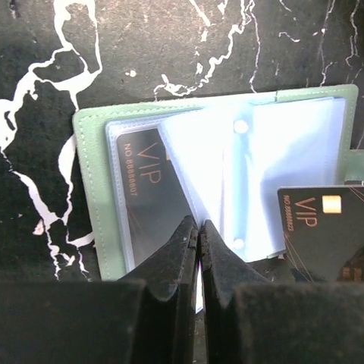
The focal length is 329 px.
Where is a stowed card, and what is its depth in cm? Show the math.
Location: (146, 189)
Edge pixels: (125, 199), (182, 190)
Apparent size = √((182 − 125)² + (199 − 190)²) = 58 px
Actual size ≈ 2.8 cm
Distance from the camera = focal length × actual size / apparent size = 329 × 2.8 / 58 = 15.9 cm
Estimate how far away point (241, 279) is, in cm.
7.9
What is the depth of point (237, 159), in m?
0.174
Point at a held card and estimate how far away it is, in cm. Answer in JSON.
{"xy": [335, 223], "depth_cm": 17.1}
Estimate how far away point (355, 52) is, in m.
0.189
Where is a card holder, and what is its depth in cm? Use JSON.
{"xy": [89, 151], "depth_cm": 14.6}
